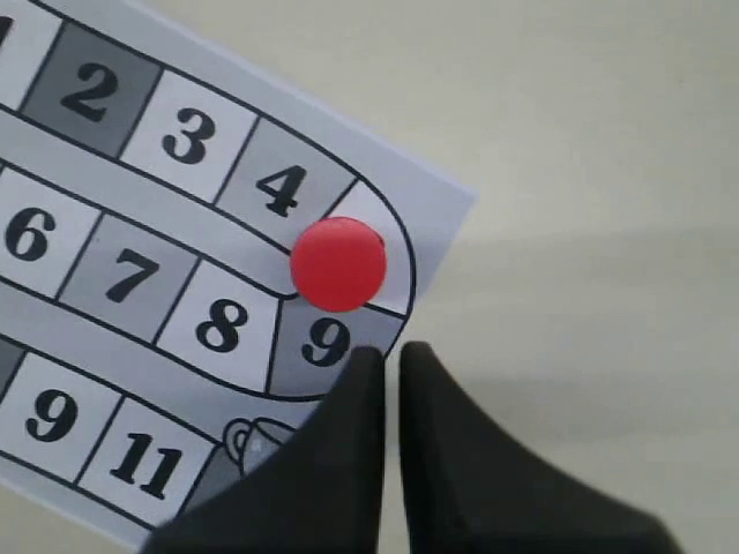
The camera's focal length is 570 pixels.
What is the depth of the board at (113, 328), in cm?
24.8
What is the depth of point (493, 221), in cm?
25.2
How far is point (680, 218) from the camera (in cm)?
25.4
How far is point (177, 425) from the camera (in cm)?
25.1
